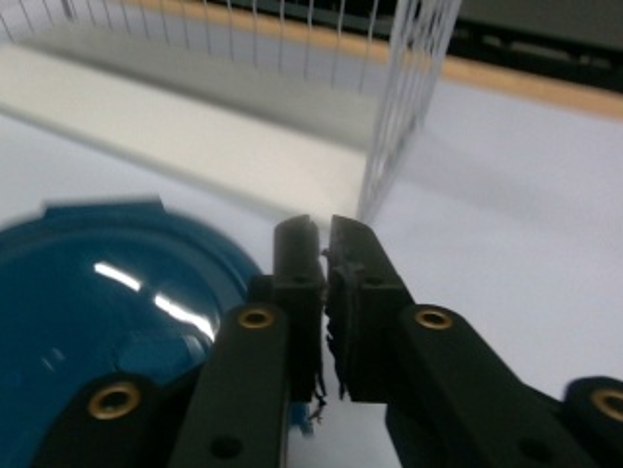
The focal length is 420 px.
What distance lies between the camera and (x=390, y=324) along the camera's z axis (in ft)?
0.246

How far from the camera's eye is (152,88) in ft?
1.138

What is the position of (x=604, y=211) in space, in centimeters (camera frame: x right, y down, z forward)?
(19.6, -1.5, 30.0)

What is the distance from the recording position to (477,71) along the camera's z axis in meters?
0.466

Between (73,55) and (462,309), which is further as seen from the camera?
(73,55)

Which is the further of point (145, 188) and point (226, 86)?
point (226, 86)

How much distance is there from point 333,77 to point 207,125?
0.146 m

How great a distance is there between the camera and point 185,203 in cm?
27.5

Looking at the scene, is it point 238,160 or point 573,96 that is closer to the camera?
point 238,160

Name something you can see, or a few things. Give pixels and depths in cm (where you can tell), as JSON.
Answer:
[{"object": "dark blue lid", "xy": [63, 322], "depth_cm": 13.9}, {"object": "white wire two-level rack", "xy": [160, 117]}]

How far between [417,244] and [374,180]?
1.89 inches

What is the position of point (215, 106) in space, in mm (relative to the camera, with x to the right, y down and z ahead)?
(-78, -102, 334)

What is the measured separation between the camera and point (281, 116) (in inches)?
13.02

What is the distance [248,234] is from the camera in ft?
0.856

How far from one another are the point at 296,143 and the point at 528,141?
19.1 centimetres

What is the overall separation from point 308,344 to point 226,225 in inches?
7.77

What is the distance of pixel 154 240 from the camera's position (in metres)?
0.167

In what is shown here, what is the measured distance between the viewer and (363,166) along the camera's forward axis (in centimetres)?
29.2
